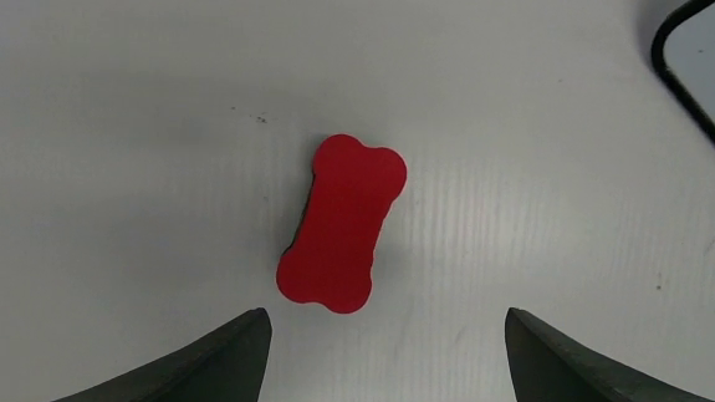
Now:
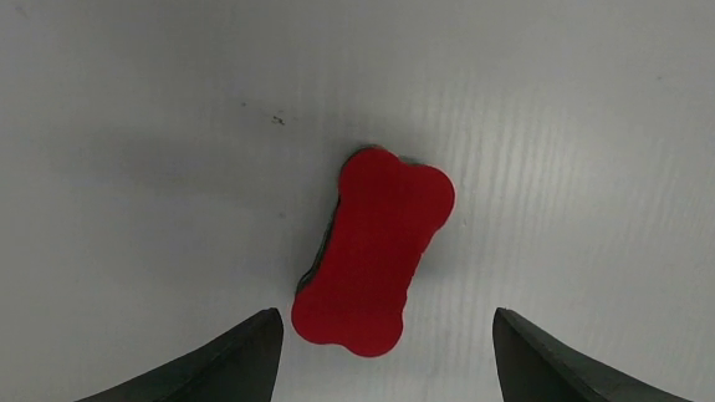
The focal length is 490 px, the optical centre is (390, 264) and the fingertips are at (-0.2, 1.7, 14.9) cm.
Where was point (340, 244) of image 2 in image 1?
[315, 214]
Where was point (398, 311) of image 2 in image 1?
[367, 270]
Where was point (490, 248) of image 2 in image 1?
[441, 222]
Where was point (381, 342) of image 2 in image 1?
[354, 299]
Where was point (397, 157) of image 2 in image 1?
[360, 142]
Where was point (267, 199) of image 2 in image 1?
[253, 185]
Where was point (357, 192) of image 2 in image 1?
[329, 171]
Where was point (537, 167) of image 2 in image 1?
[473, 160]
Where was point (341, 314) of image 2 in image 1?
[318, 274]
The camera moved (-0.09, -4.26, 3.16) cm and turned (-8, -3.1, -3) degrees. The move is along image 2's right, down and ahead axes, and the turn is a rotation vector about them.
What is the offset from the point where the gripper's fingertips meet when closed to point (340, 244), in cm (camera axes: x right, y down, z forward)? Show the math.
Match in image 1: (315, 214)
Lens distortion: small
Without the rotation = (315, 214) rotated by (8, 3.1, 3) degrees = (345, 141)
Disparity in y = 141 - 244 = -103 px
Pixels from centre = 141 - 264 = -123 px
Depth = (focal length * move down - pixels from centre * move ahead) / disparity = (490 * (-4.26) - (-123) * 3.16) / (-103) = (-2087.4 - (-388.68)) / (-103) = -1698.72 / (-103) = 16.5 cm
Right of the camera = (x - centre x) * depth / focal length = (340 - 390) * 16.5 / 490 = -1.7 cm
Down from the camera = (y - centre y) * depth / focal length = (244 - 264) * 16.5 / 490 = -0.7 cm
From the fingertips = (right, down, depth) - fingertips = (-1.7, -0.7, 16.5) - (-0.2, 1.7, 14.9) = (-1.5, -2.4, 1.6) cm
Between the fingers? no
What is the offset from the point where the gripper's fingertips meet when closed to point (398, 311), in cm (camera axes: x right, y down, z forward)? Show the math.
Match in image 1: (367, 270)
Lens distortion: small
Without the rotation = (367, 270) rotated by (8, 3.1, 3) degrees = (395, 201)
Disparity in y = 201 - 311 = -110 px
Pixels from centre = 201 - 264 = -63 px
Depth = (focal length * move down - pixels from centre * move ahead) / disparity = (490 * (-4.26) - (-63) * 3.16) / (-110) = (-2087.4 - (-199.08)) / (-110) = -1888.32 / (-110) = 17.2 cm
Right of the camera = (x - centre x) * depth / focal length = (398 - 390) * 17.2 / 490 = 0.3 cm
Down from the camera = (y - centre y) * depth / focal length = (311 - 264) * 17.2 / 490 = 1.6 cm
From the fingertips = (right, down, depth) - fingertips = (0.3, 1.6, 17.2) - (-0.2, 1.7, 14.9) = (0.5, -0.1, 2.3) cm
Between the fingers? maybe
